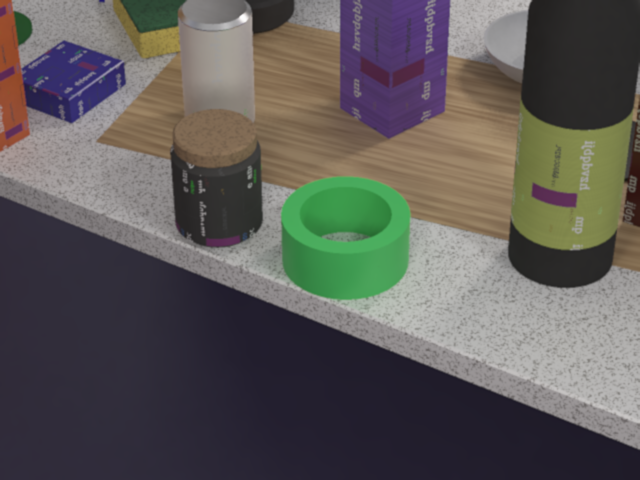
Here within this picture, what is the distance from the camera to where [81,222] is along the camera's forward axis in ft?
4.703

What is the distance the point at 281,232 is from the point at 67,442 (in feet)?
3.364

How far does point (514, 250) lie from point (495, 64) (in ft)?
0.934

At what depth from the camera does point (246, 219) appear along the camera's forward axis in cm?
135.6

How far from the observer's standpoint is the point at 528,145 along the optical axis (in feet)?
4.147

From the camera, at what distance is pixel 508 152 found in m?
1.479

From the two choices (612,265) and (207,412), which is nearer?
(612,265)

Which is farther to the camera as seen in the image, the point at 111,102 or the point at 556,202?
the point at 111,102

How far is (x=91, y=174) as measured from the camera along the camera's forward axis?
57.33 inches

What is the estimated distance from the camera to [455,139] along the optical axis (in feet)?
4.910

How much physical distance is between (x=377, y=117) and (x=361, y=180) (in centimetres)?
14.8

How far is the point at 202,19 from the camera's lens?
1431 millimetres

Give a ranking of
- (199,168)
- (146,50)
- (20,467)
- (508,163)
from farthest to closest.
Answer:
(20,467)
(146,50)
(508,163)
(199,168)

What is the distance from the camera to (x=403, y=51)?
145.1 centimetres

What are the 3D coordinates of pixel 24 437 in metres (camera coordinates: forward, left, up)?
(2.275, 0.416, -0.278)

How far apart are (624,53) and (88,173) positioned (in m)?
0.513

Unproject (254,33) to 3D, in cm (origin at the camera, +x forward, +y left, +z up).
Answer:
(165.0, 6.7, 21.1)

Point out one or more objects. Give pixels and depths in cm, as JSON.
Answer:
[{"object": "jar", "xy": [216, 178], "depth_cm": 131.9}]
